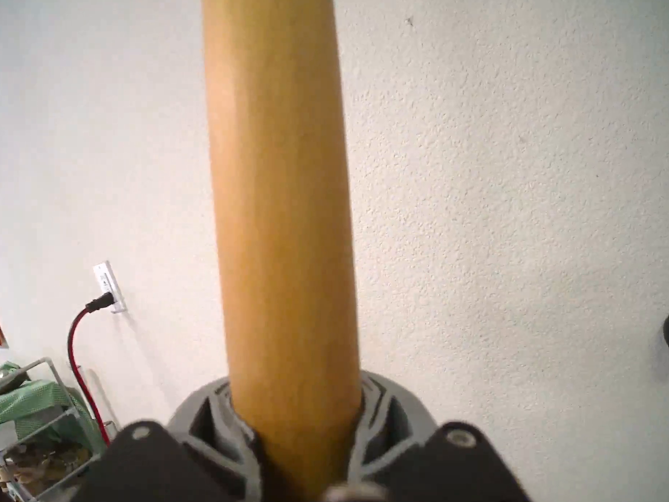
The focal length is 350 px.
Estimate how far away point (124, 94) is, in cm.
55.5
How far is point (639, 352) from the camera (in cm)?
29.9
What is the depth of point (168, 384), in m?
0.75
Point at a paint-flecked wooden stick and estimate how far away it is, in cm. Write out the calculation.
Pixel: (279, 168)
Edges: (215, 219), (349, 210)
Span in the image = √((349 − 215)² + (219 − 210)²) = 134 px
True span ≈ 3.2 cm
Distance from the camera = focal length × true span ÷ span in the image = 350 × 3.2 ÷ 134 = 8.4 cm
